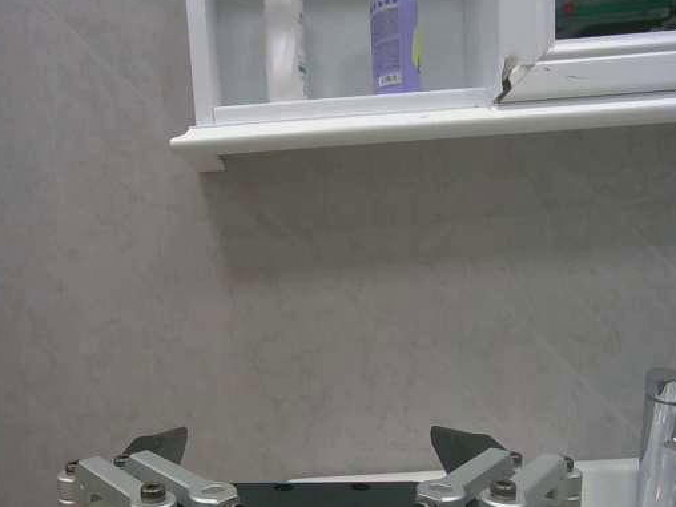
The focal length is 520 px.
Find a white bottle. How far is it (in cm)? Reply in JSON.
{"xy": [282, 67], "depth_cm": 49.2}
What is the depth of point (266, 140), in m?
0.459
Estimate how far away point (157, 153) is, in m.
0.577
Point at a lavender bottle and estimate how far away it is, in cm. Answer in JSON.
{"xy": [397, 77], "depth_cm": 47.5}
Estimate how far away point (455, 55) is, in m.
0.554
